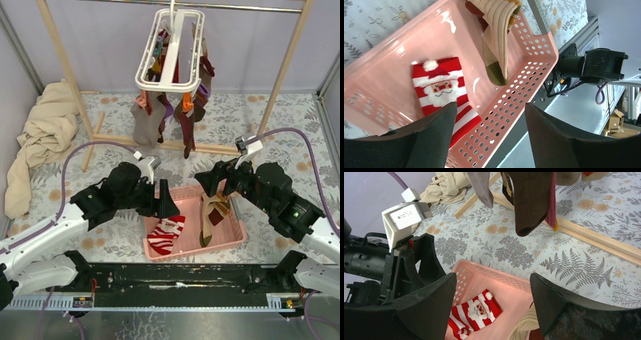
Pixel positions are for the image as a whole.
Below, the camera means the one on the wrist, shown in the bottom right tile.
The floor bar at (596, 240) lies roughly 31.8 cm from the fingertips.
